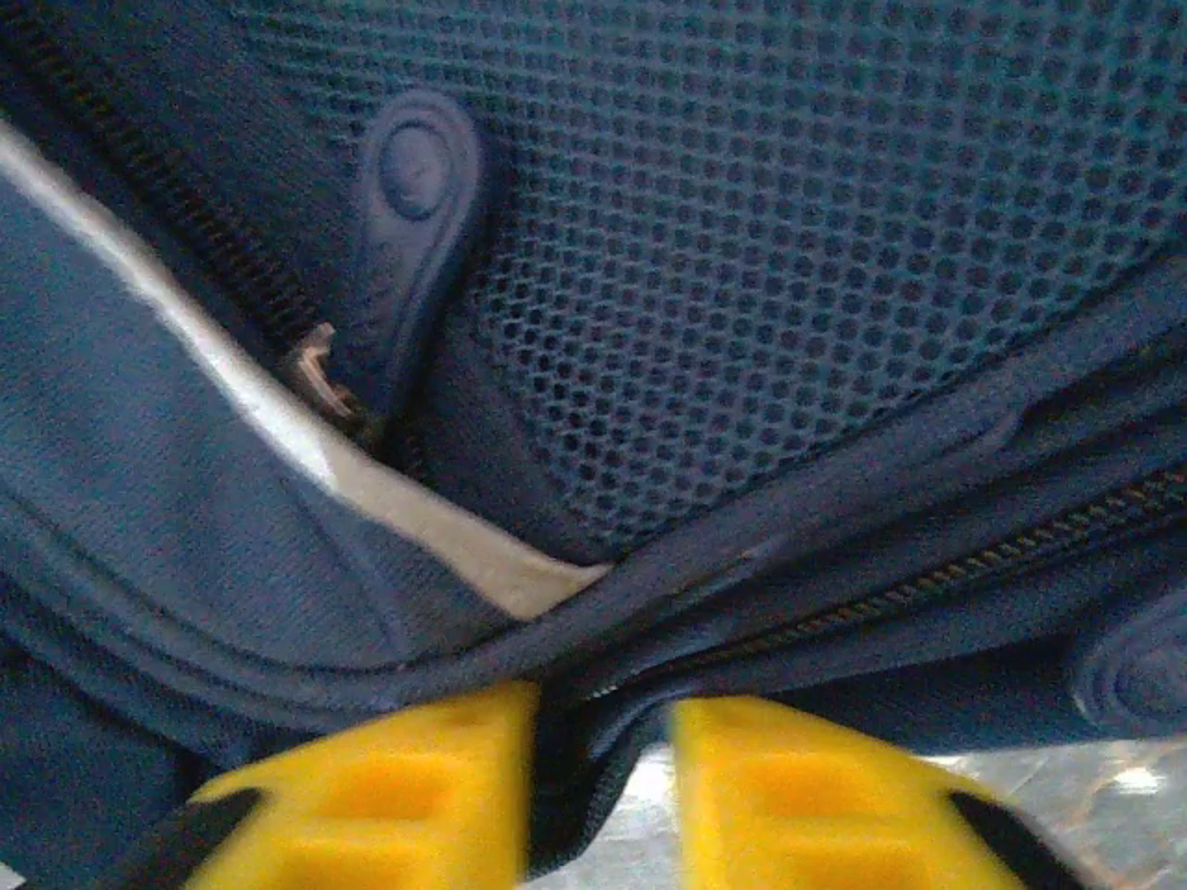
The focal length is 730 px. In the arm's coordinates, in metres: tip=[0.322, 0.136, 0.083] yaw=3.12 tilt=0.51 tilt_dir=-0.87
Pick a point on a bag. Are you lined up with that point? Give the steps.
Bag: at (900, 444)
Spot straight below the gripper: (611, 701)
Offset right in the image ≈ 0.034 m
Offset up in the image ≈ 0.036 m
Image right, in the arm's axes = (cos(yaw), sin(yaw)) = (cos(3.12), sin(3.12)) = (-1.000, 0.022)
Image up, in the arm's axes = (-sin(yaw), cos(yaw)) = (-0.022, -1.000)
Move = offset right · image right + offset up · image up = 0.034 · (-1.000, 0.022) + 0.036 · (-0.022, -1.000) = (-0.035, -0.035) m
Goal = tip + move = (0.322, 0.136) + (-0.035, -0.035) = (0.287, 0.101) m
Length of the move = √((-0.035)² + (-0.035)²) = 0.049 m
Lined up (within 0.02 m)? 0.049 ≥ 0.02, so no
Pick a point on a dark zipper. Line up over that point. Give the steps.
Dark zipper: at (1139, 508)
Spot straight below the gripper: (611, 701)
Offset right in the image ≈ 0.060 m
Offset up in the image ≈ 0.028 m
Image right, in the arm's axes = (cos(yaw), sin(yaw)) = (cos(3.12), sin(3.12)) = (-1.000, 0.022)
Image up, in the arm's axes = (-sin(yaw), cos(yaw)) = (-0.022, -1.000)
Move = offset right · image right + offset up · image up = 0.060 · (-1.000, 0.022) + 0.028 · (-0.022, -1.000) = (-0.061, -0.027) m
Goal = tip + move = (0.322, 0.136) + (-0.061, -0.027) = (0.261, 0.109) m
Length of the move = √((-0.061)² + (-0.027)²) = 0.067 m
Lined up to begin with (within 0.02 m)? 0.067 ≥ 0.02, so no
